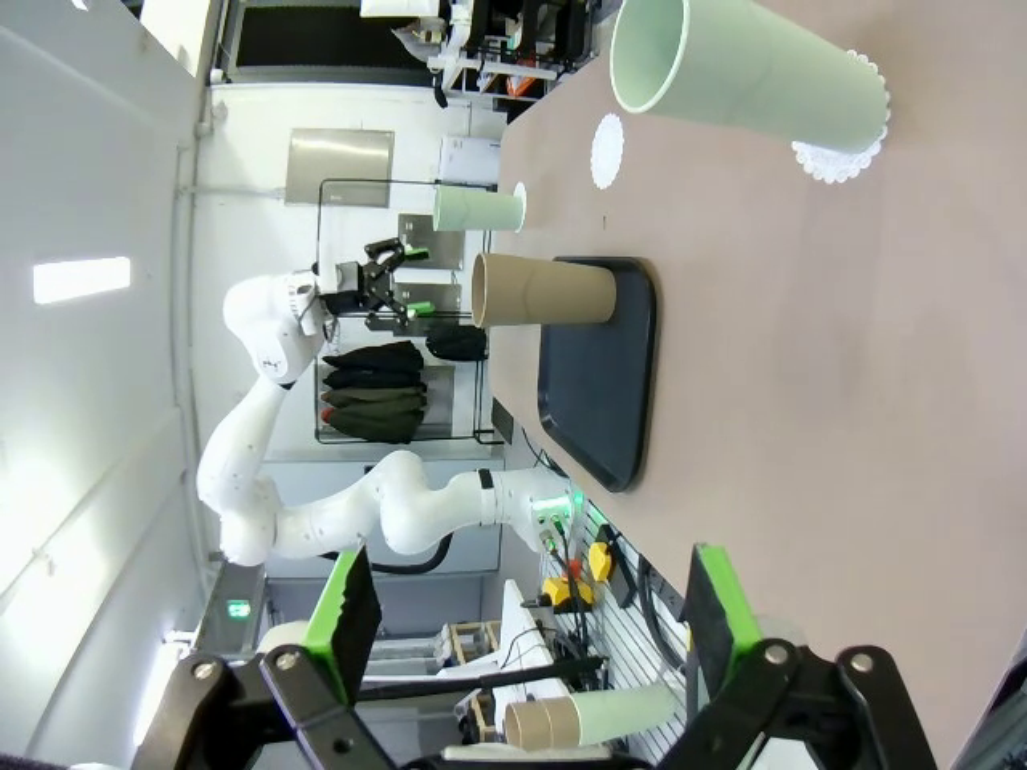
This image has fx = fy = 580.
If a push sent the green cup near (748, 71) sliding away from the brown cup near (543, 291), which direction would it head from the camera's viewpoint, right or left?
Right.
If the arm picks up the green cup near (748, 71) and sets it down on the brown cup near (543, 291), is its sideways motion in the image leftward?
Yes.
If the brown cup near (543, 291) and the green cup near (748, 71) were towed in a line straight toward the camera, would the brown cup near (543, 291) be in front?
No.
